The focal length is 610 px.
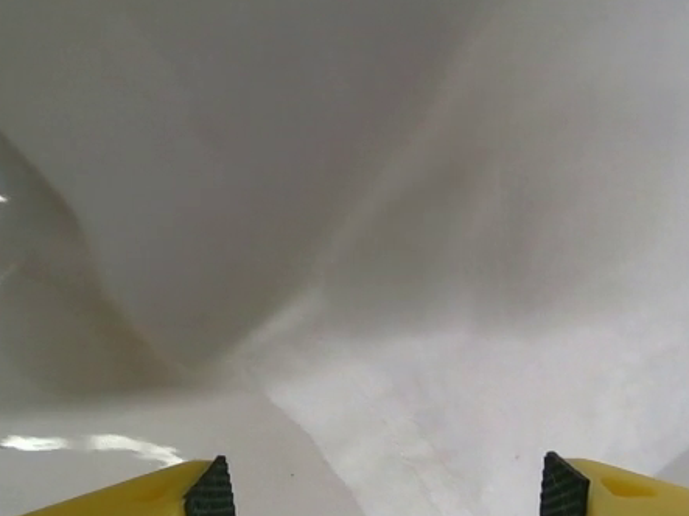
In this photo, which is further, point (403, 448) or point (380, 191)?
point (403, 448)

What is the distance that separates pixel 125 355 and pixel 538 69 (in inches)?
3.04

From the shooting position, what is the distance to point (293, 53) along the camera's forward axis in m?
0.080

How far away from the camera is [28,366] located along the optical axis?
0.318 feet

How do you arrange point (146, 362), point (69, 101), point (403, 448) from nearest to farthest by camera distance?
point (69, 101) < point (146, 362) < point (403, 448)

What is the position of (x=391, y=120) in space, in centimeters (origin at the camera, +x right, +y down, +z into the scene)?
(0.7, -2.0, 8.7)

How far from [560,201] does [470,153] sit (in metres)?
0.019

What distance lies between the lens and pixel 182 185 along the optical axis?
0.282 feet

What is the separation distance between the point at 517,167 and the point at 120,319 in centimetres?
6.6

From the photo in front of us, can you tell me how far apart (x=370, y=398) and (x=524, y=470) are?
0.047 meters

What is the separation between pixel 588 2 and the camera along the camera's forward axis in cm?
8.3

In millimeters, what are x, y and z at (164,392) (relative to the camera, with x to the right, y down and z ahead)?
(-30, 23, 105)

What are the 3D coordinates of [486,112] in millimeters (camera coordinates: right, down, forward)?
(21, -21, 89)

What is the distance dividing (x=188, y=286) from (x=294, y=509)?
0.196 feet

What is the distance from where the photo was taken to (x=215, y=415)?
0.359 ft

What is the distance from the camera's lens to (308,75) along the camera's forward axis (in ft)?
0.267

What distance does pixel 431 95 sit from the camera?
0.086 m

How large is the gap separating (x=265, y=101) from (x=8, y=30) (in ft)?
0.100

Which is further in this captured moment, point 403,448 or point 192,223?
point 403,448

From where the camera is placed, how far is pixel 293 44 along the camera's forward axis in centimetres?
7.9

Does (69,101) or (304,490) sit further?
(304,490)

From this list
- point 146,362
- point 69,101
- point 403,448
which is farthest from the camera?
point 403,448

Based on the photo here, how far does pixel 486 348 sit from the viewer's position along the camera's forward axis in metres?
0.114
